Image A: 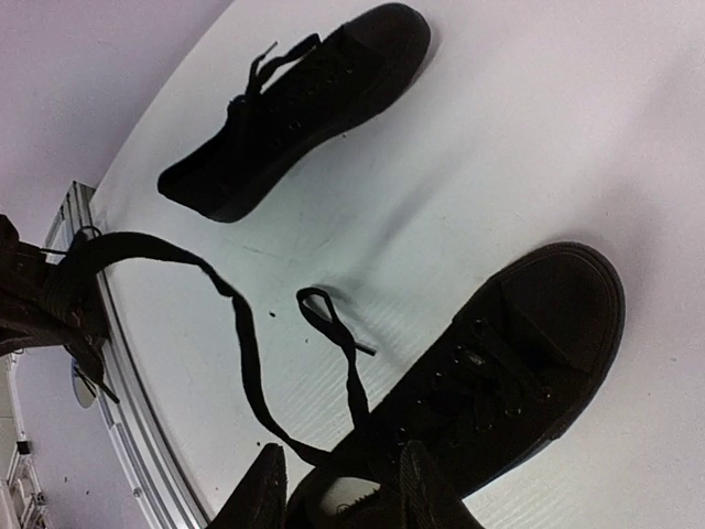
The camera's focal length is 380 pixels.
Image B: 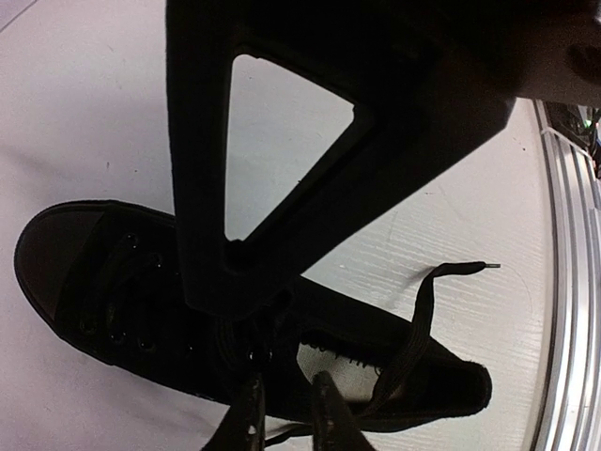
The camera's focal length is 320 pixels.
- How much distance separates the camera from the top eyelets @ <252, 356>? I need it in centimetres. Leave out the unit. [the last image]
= 11.4
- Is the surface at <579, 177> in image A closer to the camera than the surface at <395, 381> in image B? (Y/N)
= N
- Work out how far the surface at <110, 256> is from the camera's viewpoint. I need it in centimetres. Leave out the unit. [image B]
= 13.4
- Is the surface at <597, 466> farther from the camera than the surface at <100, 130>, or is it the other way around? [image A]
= surface at <100, 130>
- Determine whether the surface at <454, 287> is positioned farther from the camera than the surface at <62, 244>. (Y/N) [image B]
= Y
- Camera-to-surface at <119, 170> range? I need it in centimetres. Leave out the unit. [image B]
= 20.2
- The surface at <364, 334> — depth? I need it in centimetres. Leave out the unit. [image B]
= 13.5
